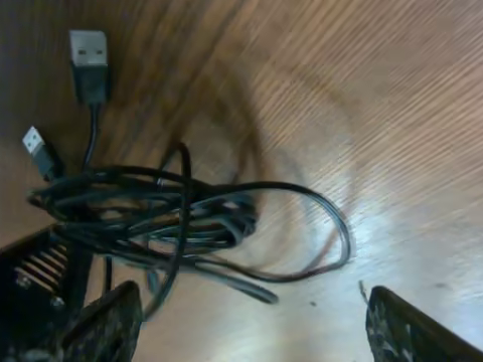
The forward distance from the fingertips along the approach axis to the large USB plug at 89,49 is 7 cm.
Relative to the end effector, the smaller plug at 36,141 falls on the left.
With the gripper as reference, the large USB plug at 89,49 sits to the left.
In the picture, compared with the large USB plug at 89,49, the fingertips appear lower.
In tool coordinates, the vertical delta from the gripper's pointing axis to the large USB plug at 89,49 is 6 cm up.
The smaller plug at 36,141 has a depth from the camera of 19 cm.
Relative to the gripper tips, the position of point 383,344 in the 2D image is lower.
